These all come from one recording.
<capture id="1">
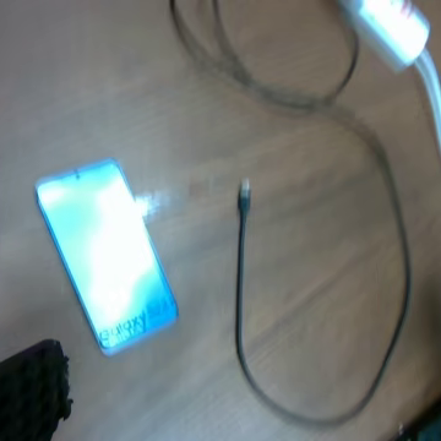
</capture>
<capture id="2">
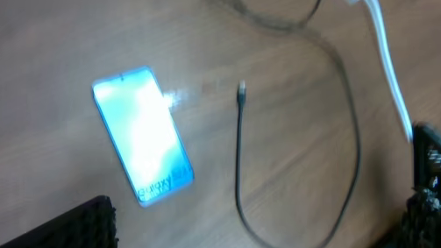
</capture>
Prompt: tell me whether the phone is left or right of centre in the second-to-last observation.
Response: left

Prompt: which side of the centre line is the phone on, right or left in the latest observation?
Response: left

